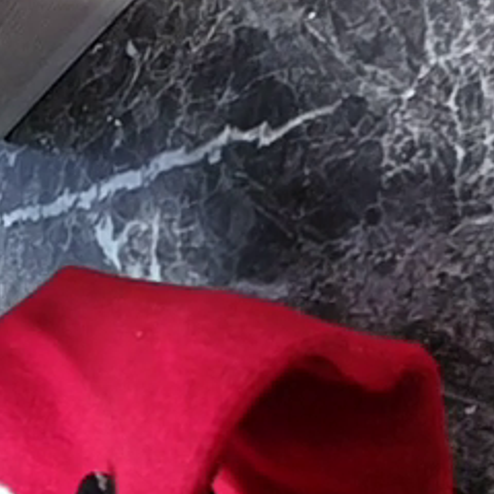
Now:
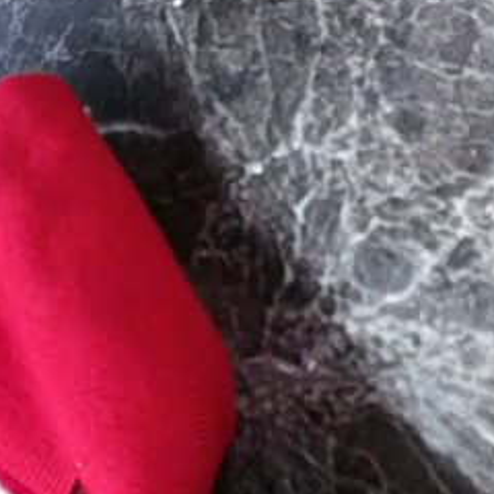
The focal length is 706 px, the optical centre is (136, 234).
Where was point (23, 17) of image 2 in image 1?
[190, 87]
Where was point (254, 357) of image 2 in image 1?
[455, 227]
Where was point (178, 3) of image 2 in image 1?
[312, 15]
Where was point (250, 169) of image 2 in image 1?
[405, 96]
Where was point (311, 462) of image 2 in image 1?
out of view
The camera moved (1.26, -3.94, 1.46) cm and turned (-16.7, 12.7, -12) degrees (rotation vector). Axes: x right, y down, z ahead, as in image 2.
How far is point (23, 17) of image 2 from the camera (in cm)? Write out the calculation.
In image 1: (190, 87)
Lens distortion: too large to triangulate
Estimated depth ≈ 13.9 cm
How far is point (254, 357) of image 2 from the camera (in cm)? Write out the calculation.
In image 1: (455, 227)
Lens distortion: too large to triangulate
Estimated depth ≈ 9.1 cm
